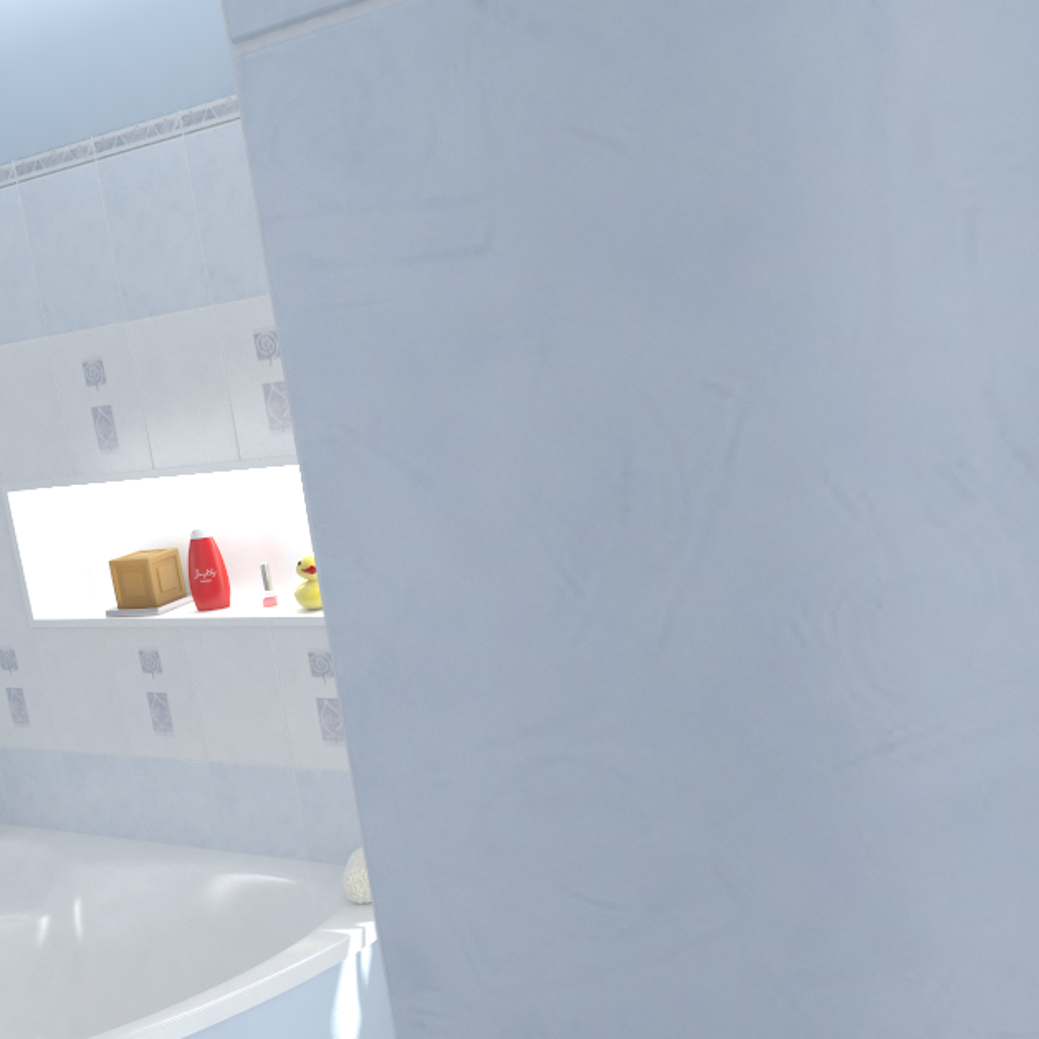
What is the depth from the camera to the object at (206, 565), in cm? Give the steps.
Edge pixels: (200, 530), (213, 610)
Real span across the view ≈ 18.3 cm
Span in pixels = √((213 − 200)² + (610 − 530)²) = 81 px
Focal length ≈ 1470 px
Depth = focal length × real span / span in pixels = 1470 × 18.3 / 81 = 332.1 cm
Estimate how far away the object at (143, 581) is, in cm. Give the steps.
Edge pixels: (113, 588), (183, 575)
Real span across the view ≈ 16.9 cm
Span in pixels = √((183 − 113)² + (588 − 575)²) = 71 px
Depth = focal length × real span / span in pixels = 1470 × 16.9 / 71 = 349.9 cm
